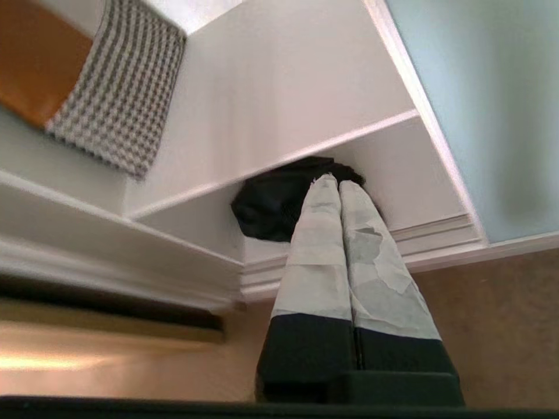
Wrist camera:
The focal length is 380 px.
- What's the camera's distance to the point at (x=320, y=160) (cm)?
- 113.2 centimetres.
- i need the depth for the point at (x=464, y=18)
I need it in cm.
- 31.2 centimetres.
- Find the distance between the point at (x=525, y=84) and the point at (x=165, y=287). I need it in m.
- 0.901 metres.
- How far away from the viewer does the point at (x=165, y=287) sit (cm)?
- 99.8 centimetres.
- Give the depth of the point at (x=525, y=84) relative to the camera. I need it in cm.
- 37.4 centimetres.
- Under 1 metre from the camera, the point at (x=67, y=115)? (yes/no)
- Yes.
